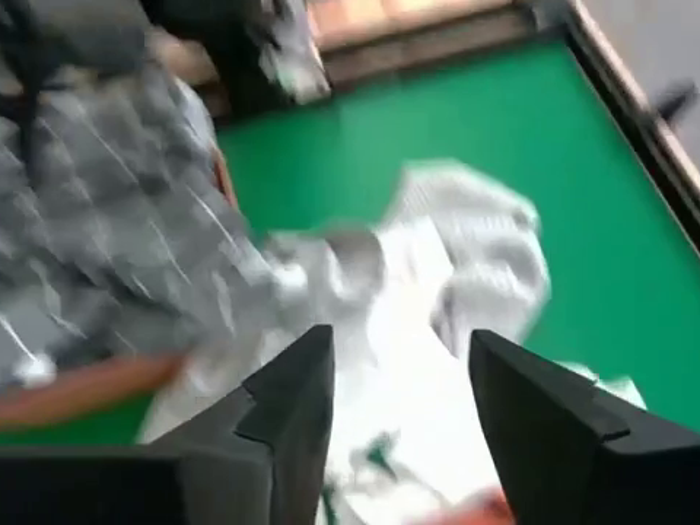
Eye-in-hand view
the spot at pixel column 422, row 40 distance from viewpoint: 553 mm
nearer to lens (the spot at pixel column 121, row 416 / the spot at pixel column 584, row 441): the spot at pixel column 584, row 441
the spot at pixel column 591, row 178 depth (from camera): 462 mm
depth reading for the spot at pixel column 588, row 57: 512 mm
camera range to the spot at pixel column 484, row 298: 382 mm
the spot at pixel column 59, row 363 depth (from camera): 304 mm
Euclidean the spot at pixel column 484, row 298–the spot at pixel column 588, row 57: 326 mm
